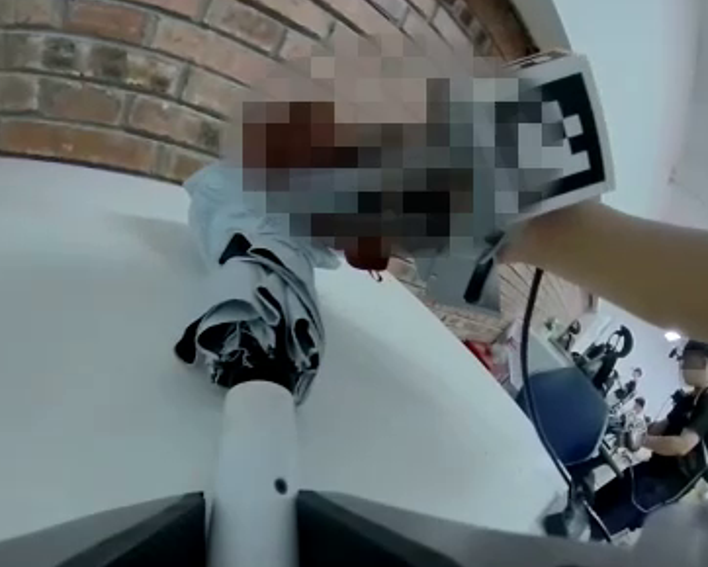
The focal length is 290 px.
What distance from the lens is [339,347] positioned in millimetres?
277

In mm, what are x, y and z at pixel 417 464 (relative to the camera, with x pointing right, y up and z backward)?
(54, -130, -202)

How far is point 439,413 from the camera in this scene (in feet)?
0.92

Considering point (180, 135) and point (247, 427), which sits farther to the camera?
point (180, 135)

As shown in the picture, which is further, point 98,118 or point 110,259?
point 98,118

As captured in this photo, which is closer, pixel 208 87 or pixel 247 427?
pixel 247 427

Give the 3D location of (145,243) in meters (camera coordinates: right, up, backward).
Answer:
(-0.194, 0.047, -0.239)

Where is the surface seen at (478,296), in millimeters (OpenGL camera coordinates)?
(89, -7, -221)

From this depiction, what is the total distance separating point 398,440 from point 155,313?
0.20 m

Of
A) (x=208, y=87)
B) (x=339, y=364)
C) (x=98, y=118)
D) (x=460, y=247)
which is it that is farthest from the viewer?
(x=208, y=87)

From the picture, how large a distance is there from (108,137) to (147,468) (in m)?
0.47

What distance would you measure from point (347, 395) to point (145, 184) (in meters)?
0.41

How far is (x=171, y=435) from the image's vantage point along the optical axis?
0.367 ft

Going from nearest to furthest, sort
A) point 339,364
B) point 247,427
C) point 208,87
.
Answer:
1. point 247,427
2. point 339,364
3. point 208,87

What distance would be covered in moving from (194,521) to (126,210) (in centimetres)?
34.1

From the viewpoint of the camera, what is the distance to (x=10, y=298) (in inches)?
4.05

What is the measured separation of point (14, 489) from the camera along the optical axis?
0.145ft

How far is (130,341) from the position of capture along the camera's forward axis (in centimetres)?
14.1

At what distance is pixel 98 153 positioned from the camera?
1.070 feet

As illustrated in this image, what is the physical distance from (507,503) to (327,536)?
24.5 centimetres

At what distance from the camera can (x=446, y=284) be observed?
0.22 m

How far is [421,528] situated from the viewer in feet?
0.23

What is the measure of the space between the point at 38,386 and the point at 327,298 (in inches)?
11.72
